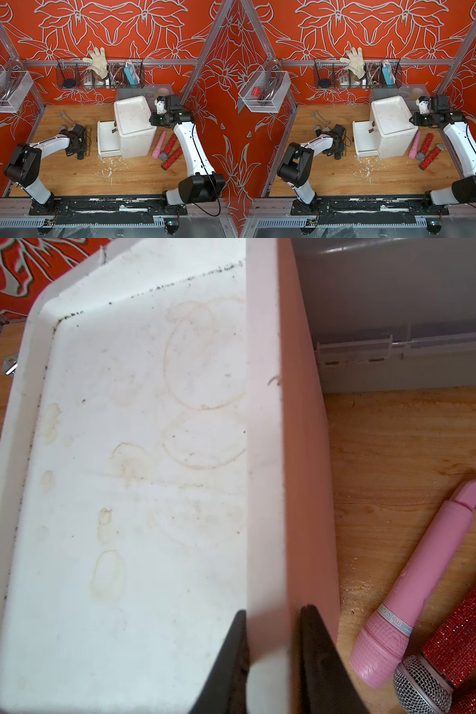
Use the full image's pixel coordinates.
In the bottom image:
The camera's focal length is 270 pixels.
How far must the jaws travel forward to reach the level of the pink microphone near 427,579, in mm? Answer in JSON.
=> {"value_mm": 143}
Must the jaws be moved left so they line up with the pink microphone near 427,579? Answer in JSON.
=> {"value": false}
